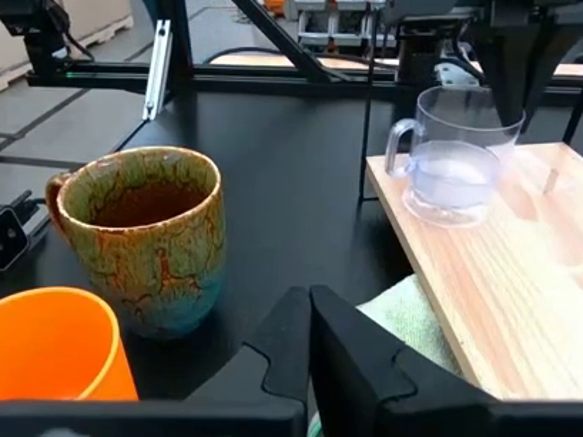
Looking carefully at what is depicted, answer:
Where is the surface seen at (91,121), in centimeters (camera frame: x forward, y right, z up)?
(296.7, -131.6, 63.8)

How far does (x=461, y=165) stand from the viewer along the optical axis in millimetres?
348

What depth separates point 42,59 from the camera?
0.771m

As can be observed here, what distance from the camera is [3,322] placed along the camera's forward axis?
23.0 centimetres

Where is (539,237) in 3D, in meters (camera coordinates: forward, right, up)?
(0.353, 0.183, -0.014)

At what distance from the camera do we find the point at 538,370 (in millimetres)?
256

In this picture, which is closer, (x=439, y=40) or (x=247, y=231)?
(x=247, y=231)

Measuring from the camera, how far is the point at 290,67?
0.762 meters

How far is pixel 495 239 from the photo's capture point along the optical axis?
13.76 inches

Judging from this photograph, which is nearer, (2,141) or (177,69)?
(177,69)

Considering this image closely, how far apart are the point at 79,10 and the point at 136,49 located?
0.537m

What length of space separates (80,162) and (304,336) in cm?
271.7

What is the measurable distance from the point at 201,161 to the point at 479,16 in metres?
0.207

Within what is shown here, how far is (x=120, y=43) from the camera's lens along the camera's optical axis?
4199 mm

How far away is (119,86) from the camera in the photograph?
30.43 inches

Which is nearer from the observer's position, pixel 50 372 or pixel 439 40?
pixel 50 372

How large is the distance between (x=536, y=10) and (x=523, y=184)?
0.153 m

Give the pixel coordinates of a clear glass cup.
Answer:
(452, 160)
